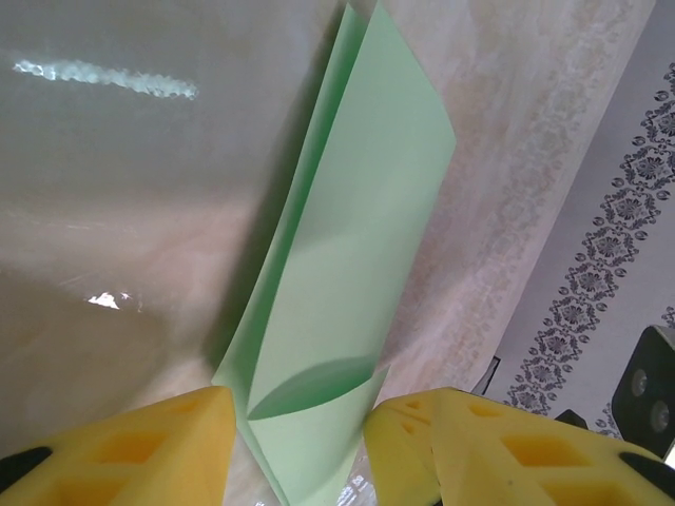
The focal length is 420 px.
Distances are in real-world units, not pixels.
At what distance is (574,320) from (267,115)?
2.334 feet

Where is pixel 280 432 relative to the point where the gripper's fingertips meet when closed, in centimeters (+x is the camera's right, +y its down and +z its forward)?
(-1.6, 1.8, 2.8)

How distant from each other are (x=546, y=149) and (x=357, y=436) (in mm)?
275

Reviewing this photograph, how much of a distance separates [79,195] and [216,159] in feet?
0.086

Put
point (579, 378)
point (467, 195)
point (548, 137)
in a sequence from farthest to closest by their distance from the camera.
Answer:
point (579, 378) > point (548, 137) > point (467, 195)

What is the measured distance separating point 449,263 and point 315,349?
0.137 meters

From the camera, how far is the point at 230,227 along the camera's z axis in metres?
0.093

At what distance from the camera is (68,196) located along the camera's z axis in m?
0.063

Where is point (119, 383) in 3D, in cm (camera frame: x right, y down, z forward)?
(-4.4, 2.6, 8.6)

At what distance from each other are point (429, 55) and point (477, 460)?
4.49 inches

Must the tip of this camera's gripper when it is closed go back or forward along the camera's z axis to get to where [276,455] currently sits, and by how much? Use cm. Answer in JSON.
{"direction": "forward", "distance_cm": 3.1}

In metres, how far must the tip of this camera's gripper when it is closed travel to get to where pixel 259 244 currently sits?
0.043

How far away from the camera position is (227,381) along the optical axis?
0.359 feet

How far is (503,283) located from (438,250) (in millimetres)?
243

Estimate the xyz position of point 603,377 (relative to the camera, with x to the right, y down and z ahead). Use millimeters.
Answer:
(432, 192, 649)

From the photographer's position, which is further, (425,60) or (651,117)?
(651,117)

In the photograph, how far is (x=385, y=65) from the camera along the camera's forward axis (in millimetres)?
110

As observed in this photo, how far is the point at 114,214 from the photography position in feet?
0.230

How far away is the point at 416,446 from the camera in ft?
0.450

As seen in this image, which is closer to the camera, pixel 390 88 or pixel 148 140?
pixel 148 140

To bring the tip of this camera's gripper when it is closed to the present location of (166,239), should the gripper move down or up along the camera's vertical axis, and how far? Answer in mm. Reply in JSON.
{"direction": "up", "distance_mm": 37}

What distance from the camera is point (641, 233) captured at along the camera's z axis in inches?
23.04

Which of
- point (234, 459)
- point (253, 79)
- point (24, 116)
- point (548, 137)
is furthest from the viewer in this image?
point (548, 137)

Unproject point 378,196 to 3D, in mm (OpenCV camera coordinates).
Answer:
(15, -18, 128)

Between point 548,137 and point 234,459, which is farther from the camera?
point 548,137

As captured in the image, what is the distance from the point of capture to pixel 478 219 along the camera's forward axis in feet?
0.816

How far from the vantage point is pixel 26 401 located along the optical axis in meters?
0.071
